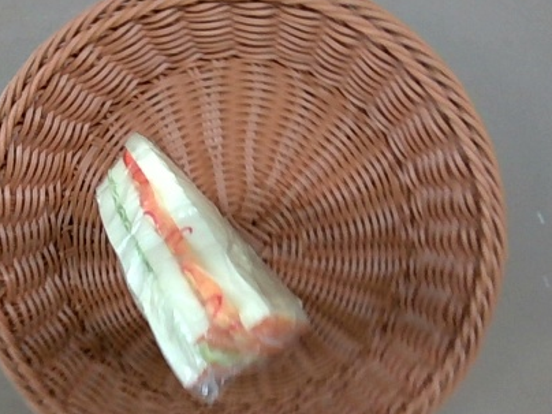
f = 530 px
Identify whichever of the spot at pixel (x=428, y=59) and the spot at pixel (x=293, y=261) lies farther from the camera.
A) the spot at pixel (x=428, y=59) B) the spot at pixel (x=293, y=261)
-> B
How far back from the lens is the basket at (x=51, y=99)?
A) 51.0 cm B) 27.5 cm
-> B
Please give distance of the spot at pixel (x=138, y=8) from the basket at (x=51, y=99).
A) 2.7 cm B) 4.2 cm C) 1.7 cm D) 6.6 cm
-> D
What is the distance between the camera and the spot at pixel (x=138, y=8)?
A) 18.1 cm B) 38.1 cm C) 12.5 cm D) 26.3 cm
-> D
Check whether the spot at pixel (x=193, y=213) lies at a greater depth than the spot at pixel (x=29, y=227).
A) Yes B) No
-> B
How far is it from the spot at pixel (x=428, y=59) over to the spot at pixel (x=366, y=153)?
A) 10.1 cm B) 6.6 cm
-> B
